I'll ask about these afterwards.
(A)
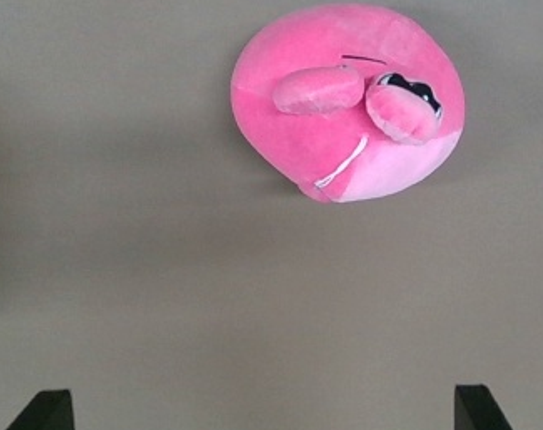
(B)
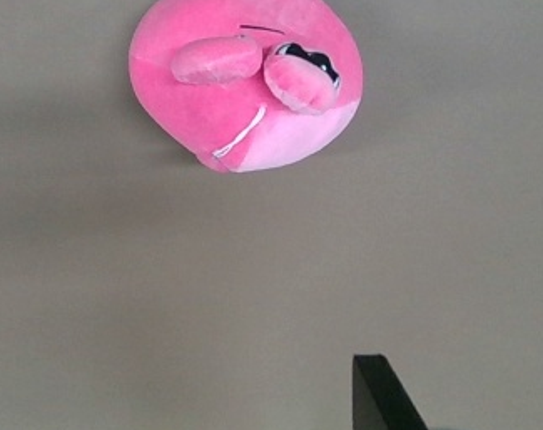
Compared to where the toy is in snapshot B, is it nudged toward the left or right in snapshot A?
right

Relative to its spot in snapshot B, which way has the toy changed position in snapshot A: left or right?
right

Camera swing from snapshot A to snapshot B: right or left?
right

